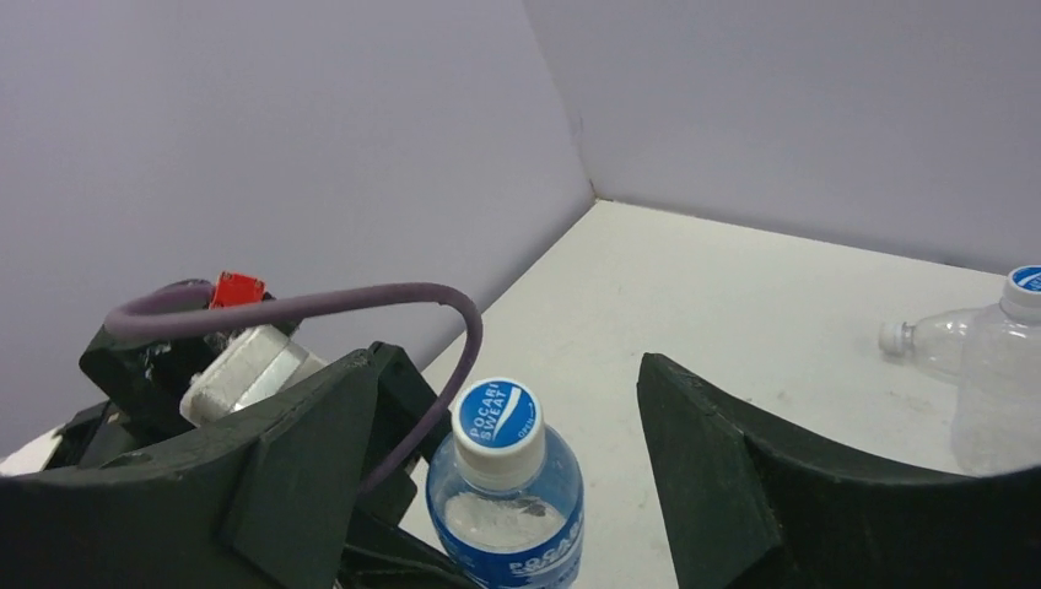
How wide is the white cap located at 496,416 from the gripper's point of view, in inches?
1.2

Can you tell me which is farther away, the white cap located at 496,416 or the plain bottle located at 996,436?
plain bottle

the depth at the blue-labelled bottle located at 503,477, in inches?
7.1

